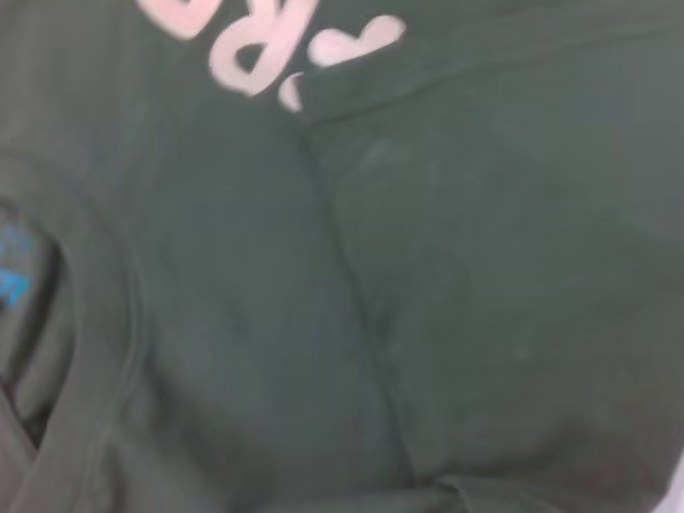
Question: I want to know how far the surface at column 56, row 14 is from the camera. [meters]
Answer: 0.299 m.

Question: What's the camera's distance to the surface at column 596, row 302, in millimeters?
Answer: 232 mm.

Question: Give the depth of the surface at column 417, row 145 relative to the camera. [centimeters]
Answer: 25.7 cm.

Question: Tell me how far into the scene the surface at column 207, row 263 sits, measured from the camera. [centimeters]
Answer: 26.0 cm.

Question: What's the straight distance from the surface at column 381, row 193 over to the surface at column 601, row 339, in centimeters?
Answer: 9.0 cm.

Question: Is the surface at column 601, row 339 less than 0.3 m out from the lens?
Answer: Yes.

